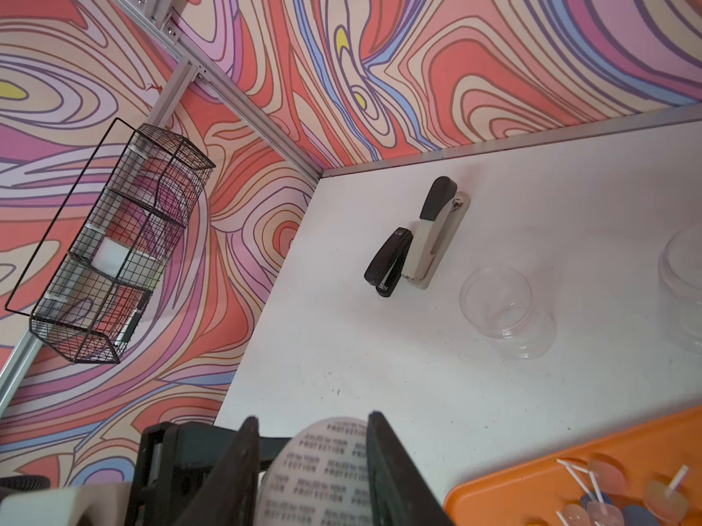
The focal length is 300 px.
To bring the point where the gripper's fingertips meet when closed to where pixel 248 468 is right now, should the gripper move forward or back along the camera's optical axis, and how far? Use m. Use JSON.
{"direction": "back", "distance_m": 0.019}

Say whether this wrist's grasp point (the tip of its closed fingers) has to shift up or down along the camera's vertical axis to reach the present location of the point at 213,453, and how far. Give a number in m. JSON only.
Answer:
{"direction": "down", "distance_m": 0.052}

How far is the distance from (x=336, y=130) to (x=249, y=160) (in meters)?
0.22

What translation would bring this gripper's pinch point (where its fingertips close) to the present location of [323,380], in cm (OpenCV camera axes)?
(-4.0, 13.8, 40.8)

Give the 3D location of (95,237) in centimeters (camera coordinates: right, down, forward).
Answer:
(-46.5, -4.4, 48.1)

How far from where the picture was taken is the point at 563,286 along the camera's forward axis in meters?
0.36

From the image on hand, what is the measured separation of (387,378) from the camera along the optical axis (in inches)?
17.10

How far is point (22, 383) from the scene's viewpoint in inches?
17.76

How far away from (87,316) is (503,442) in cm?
67.4

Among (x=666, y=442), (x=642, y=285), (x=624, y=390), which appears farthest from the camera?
(x=642, y=285)

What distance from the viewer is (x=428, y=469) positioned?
14.02 inches

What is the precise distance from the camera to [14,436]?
0.45 metres

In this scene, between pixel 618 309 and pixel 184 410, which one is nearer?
pixel 618 309

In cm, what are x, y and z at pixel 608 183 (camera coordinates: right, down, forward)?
(29.1, -8.5, 37.8)

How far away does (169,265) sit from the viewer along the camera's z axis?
601mm

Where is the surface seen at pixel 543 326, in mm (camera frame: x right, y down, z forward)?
(207, 65, 352)

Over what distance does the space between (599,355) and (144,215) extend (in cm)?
70.6

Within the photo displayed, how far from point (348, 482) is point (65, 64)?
723mm

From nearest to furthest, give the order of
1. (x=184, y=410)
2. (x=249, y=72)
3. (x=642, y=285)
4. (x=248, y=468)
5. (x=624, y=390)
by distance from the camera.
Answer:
(x=248, y=468), (x=624, y=390), (x=642, y=285), (x=249, y=72), (x=184, y=410)

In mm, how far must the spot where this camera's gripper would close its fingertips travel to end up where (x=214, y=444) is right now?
110

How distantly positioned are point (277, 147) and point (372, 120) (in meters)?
0.27

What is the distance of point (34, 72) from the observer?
0.42 meters

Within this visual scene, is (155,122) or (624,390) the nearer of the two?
(624,390)

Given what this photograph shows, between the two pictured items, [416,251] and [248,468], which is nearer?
[248,468]

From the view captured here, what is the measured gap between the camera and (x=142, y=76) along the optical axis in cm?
53.1

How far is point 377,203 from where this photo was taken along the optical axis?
1.996 ft
